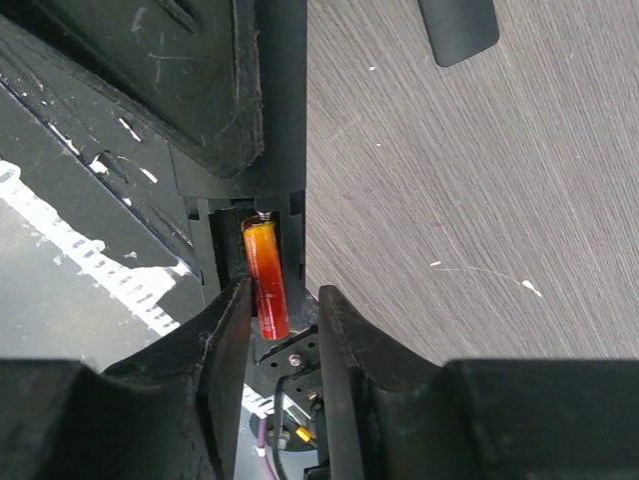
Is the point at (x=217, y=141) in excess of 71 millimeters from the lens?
Yes
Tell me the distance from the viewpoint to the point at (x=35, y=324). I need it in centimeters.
Maybe 35 centimeters.
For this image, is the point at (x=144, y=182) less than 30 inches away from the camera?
Yes
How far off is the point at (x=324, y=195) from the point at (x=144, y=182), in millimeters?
Straight line: 128 millimeters.
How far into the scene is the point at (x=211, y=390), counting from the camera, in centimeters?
8 centimeters from the camera.
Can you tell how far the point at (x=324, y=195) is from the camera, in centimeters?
The point at (x=324, y=195) sits about 31 centimeters away.
